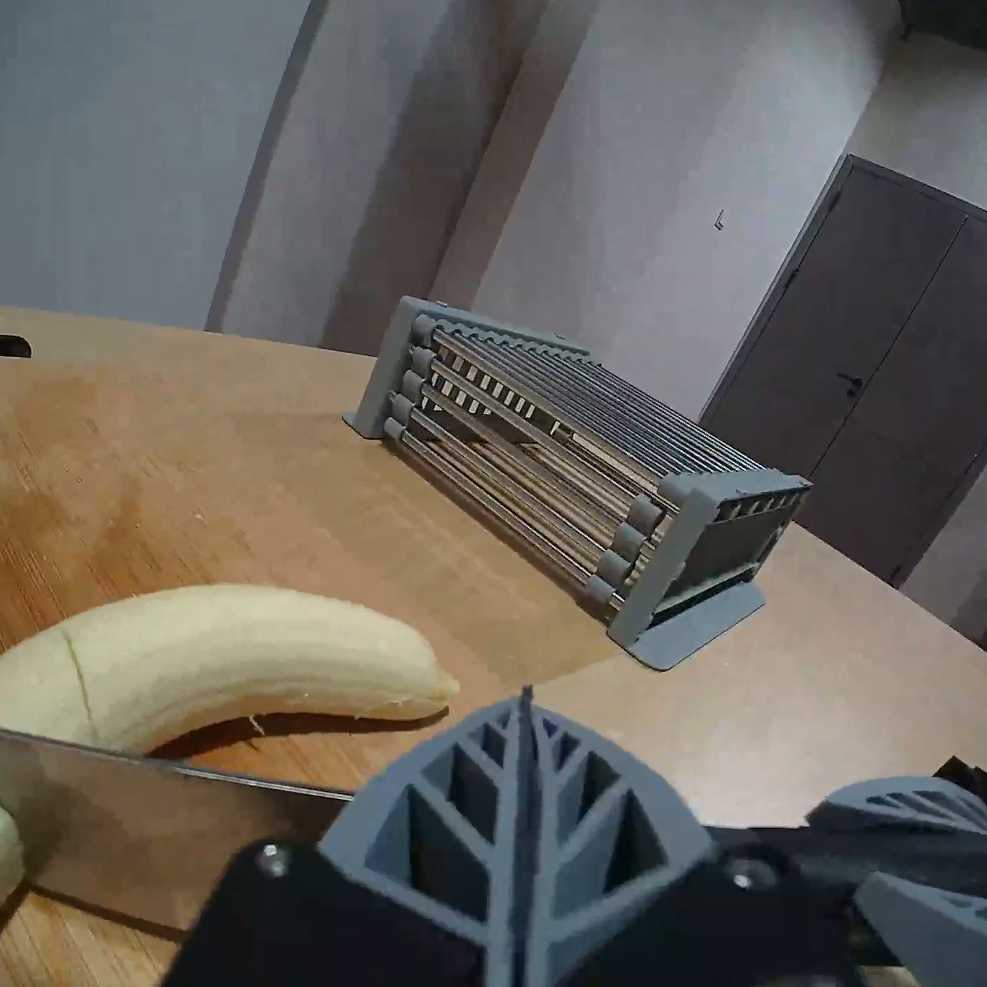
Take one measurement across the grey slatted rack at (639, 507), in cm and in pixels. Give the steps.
Real size ≈ 31.8 cm
Edges: (376, 362), (760, 592)
Size in the image = √((760 − 376)² + (592 − 362)²) = 448 px
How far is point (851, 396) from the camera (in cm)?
389.2
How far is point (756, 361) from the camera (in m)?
4.203
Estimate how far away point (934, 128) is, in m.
3.546
